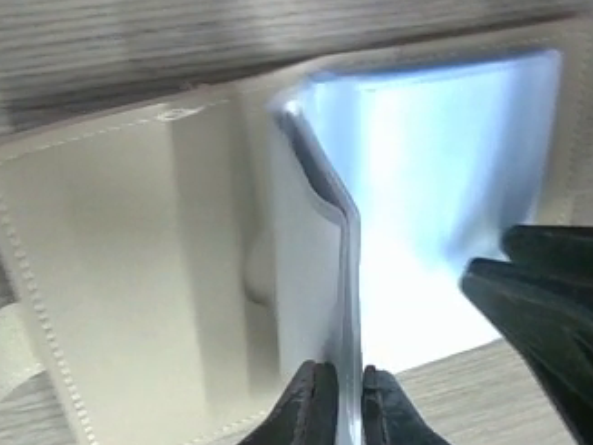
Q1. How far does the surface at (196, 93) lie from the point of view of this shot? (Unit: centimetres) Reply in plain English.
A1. Relative to the camera, the surface at (196, 93) sits at a depth of 17 cm.

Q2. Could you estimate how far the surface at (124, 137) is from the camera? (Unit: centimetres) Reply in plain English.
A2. The camera sees the surface at (124, 137) at a depth of 17 cm.

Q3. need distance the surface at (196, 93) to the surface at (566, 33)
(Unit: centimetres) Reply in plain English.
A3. Between the surface at (196, 93) and the surface at (566, 33), the distance is 10 cm.

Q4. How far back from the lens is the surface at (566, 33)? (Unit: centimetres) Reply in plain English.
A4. The distance from the camera to the surface at (566, 33) comes out to 19 cm.

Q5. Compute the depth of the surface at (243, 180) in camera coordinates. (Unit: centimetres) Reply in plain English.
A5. The distance from the camera to the surface at (243, 180) is 19 cm.

